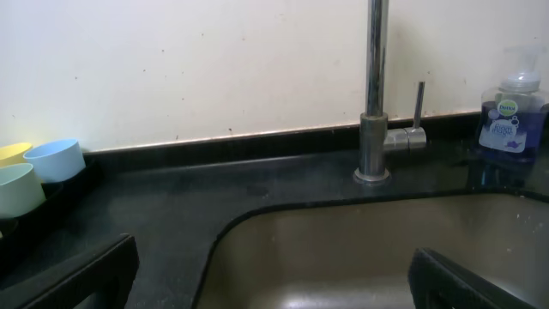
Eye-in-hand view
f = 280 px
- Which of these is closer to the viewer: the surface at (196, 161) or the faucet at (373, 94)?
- The faucet at (373, 94).
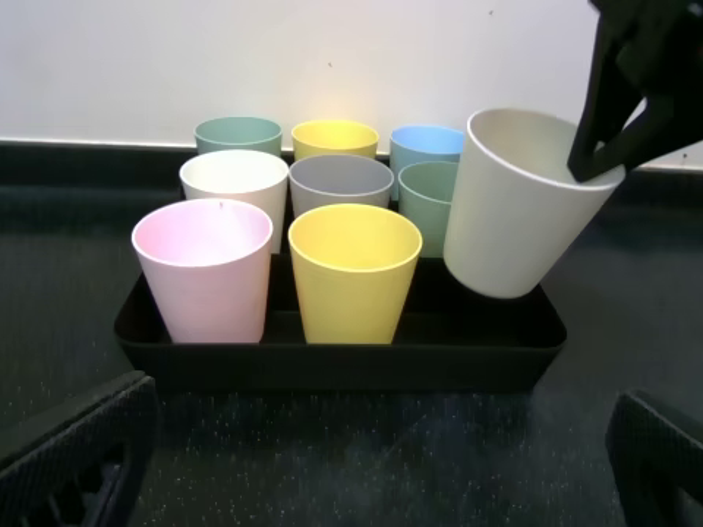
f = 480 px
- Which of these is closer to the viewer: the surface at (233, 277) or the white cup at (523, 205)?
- The white cup at (523, 205).
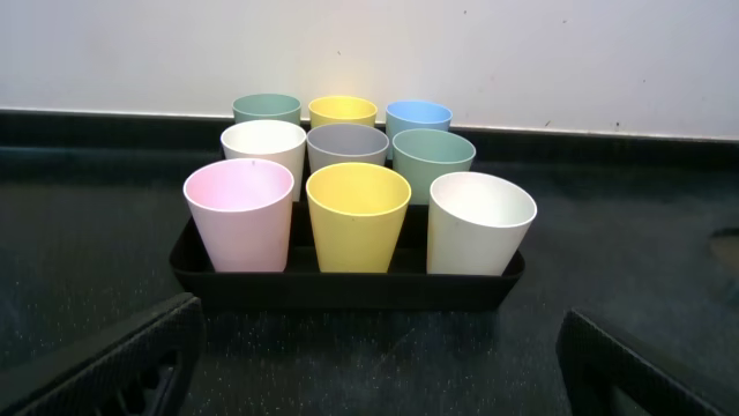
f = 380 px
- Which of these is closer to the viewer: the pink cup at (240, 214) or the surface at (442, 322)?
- The pink cup at (240, 214).
